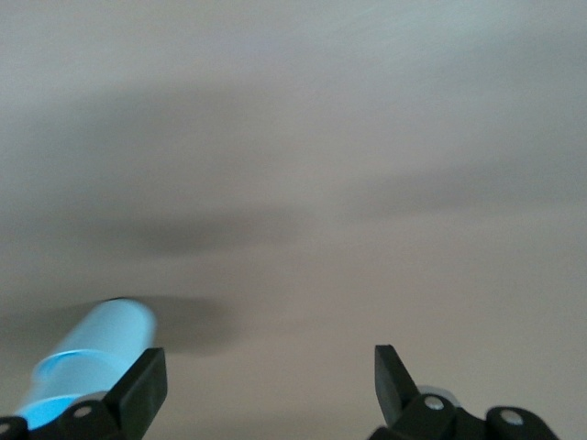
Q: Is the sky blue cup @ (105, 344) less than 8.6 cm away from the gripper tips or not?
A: no
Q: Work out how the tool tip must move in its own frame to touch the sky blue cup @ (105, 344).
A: 14.9 cm left, then 5.9 cm down, then 12.9 cm forward
